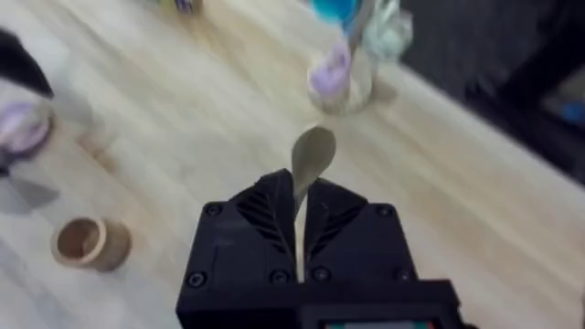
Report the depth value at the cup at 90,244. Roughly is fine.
389 mm
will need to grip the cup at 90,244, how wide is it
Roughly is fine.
56 mm
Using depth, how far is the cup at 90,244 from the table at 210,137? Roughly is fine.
197 mm
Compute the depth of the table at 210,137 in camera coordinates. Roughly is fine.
477 mm
